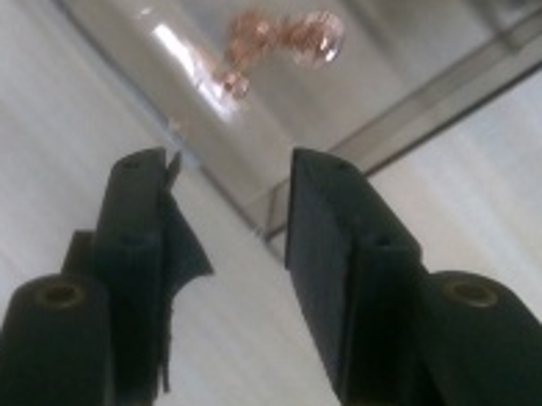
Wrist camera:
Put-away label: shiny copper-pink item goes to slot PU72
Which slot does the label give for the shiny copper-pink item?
Slot PU72
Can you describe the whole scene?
Two dark gripper fingers reach up from the bottom of the photo, and the left one has a torn-looking pad. Beyond them, a clear container with a shiny copper-pink object in it sits on a pale, faintly streaked surface. The picture is somewhat blurry.
Based on this photo, what's the distance between the small copper-pink trinket seen at [275, 40] and the spot at pixel [360, 269]?
Around 112 millimeters
what depth is the spot at pixel [6, 291] at
Around 193 millimeters
Please tell me the depth of the small copper-pink trinket seen at [275, 40] as seen from the camera.
Around 174 millimeters
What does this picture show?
A dark two-fingered gripper is poised over a pale surface, near a clear container with a shiny copper-pink object in it.
please estimate depth for the spot at pixel [244, 296]
Around 201 millimeters
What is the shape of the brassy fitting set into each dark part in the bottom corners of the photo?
Round
